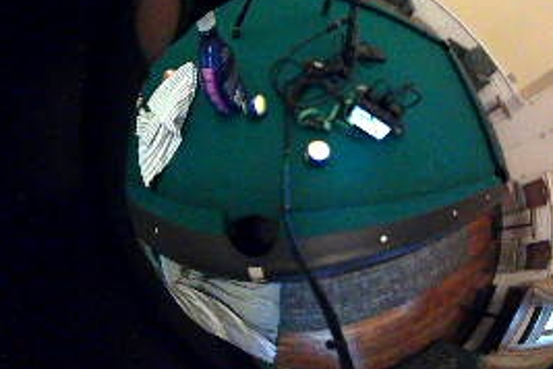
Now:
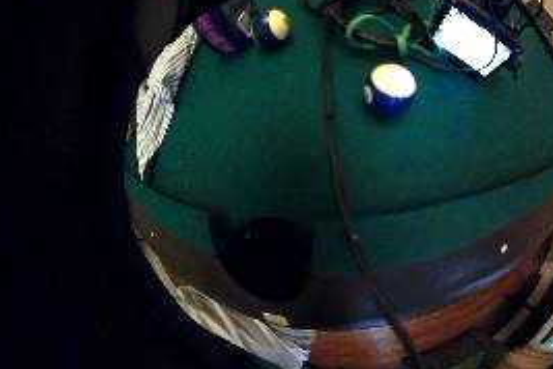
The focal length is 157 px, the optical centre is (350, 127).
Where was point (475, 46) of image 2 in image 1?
[371, 124]
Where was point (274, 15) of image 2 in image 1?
[258, 100]
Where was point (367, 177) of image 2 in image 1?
[303, 196]
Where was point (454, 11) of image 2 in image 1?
[358, 106]
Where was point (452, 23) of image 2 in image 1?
[357, 112]
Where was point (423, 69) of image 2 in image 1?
[342, 136]
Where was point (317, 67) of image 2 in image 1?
[279, 134]
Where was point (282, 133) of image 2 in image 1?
[259, 172]
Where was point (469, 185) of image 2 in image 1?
[361, 203]
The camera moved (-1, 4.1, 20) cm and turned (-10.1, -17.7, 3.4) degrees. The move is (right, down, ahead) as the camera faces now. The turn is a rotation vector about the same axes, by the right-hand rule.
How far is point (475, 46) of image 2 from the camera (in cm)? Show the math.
Match in image 1: (371, 124)
Lens distortion: too large to triangulate
Estimated depth ~ 17.9 cm
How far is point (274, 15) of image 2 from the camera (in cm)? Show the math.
Match in image 1: (258, 100)
Lens distortion: too large to triangulate
Estimated depth ~ 18.0 cm
